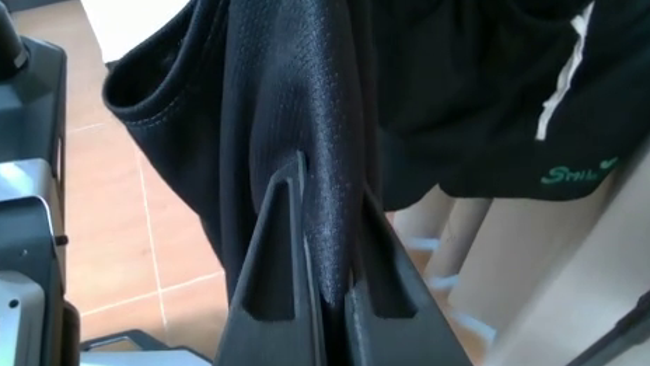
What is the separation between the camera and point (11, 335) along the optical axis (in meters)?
0.314

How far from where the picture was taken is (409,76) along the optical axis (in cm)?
51.2

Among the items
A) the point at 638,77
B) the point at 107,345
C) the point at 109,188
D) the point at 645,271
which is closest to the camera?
the point at 638,77

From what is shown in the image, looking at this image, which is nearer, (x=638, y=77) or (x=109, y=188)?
(x=638, y=77)

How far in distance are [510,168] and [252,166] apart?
0.564 m

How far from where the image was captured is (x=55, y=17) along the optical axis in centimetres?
213.5

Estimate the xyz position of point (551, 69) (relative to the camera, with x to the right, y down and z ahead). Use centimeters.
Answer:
(23.8, -12.0, 50.3)

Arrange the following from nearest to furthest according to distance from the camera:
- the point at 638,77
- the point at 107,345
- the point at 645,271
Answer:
the point at 638,77 → the point at 645,271 → the point at 107,345

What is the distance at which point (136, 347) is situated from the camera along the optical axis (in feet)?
3.069

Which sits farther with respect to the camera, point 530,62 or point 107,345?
point 107,345

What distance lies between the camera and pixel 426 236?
1.290 m

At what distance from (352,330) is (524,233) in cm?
92.6

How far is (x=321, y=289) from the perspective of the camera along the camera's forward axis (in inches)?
3.77

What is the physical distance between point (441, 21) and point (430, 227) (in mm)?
854

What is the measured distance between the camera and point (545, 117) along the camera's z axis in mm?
543

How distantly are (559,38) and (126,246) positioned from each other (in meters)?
1.244

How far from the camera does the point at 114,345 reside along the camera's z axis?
94.7 cm

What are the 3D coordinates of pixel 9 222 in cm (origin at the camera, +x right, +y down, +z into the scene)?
(-29.0, 3.6, 38.3)

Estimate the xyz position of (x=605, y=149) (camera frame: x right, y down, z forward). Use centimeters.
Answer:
(36.2, -4.3, 61.8)

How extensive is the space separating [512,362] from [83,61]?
200.3 cm

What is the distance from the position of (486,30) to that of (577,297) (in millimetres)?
566

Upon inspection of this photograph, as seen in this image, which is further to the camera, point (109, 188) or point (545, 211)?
point (109, 188)

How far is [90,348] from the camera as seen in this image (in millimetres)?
929
